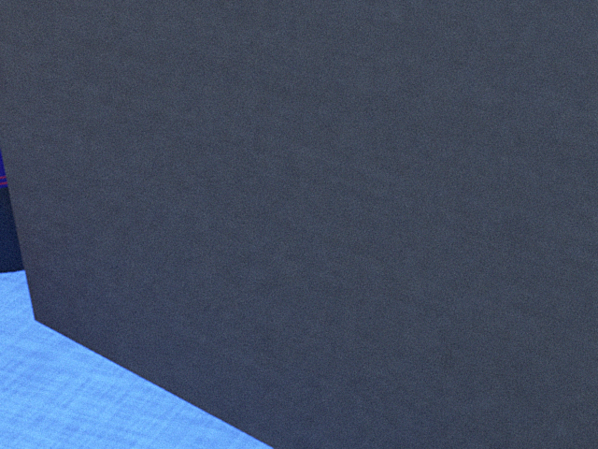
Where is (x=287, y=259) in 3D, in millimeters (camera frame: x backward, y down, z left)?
(-281, 10, 3)

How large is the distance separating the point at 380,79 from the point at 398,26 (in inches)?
0.57

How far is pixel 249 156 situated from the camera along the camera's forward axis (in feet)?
0.90

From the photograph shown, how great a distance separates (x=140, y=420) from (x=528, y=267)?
0.16 m

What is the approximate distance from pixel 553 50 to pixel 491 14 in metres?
0.02

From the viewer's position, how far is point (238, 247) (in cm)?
29.3

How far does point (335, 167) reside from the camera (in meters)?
0.26

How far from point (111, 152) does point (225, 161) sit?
0.05 meters

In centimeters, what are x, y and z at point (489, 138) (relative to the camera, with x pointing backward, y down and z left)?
(-22.1, -1.9, -4.2)

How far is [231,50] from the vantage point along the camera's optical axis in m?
0.26

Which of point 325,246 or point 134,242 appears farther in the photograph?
point 134,242

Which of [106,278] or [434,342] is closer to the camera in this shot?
[434,342]

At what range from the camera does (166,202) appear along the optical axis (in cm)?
30.8

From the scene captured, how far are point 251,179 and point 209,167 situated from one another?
17 mm

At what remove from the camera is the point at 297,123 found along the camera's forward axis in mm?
258

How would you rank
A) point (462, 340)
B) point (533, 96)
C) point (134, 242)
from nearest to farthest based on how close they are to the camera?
point (533, 96)
point (462, 340)
point (134, 242)

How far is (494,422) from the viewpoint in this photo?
9.93 inches

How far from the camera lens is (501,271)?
233 millimetres

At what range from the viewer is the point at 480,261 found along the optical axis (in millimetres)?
235

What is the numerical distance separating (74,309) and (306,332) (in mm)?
120

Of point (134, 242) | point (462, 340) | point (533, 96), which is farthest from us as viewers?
point (134, 242)

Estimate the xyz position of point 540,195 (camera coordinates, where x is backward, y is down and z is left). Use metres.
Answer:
(-0.217, -0.006, -0.053)

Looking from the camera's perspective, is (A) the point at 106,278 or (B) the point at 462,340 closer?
(B) the point at 462,340
